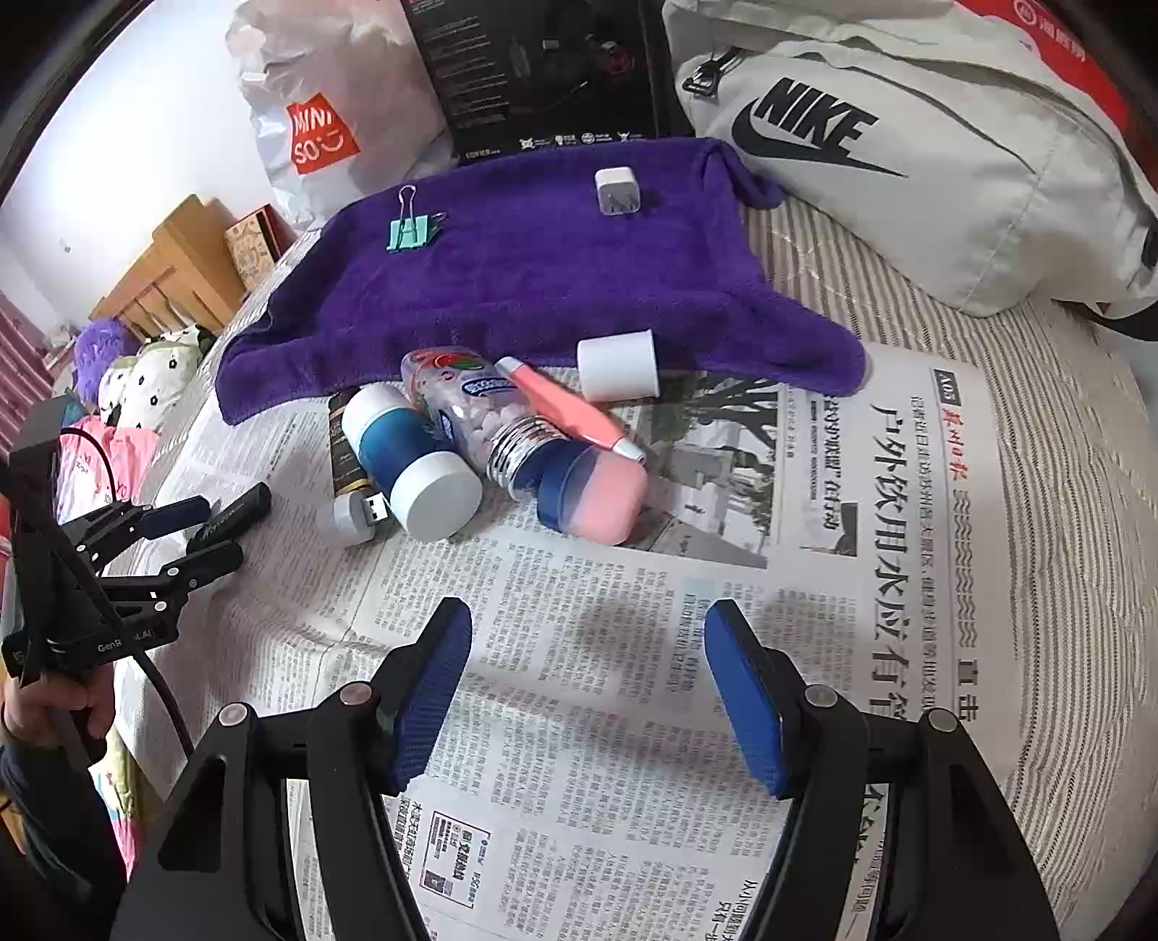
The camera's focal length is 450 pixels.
If a robot mixed up left and right and fetched what it thought was the left one of the binder clip at (x=412, y=230) and the white roll at (x=616, y=367) in this image, which would it bring, the binder clip at (x=412, y=230) or the white roll at (x=616, y=367)?
Answer: the white roll
If you cut the photo vertically between the binder clip at (x=412, y=230) and the white roll at (x=616, y=367), would the white roll at (x=616, y=367) be on the left-hand piece?
Answer: no
Printing this photo line by line beginning at the top, would the binder clip at (x=412, y=230) start printing later than the pink pen at (x=556, y=403)?
Answer: no
If a depth map placed the pink pen at (x=556, y=403) at the distance where the binder clip at (x=412, y=230) really is, would the mapped distance for the pink pen at (x=556, y=403) be too low or too high?
Answer: too high
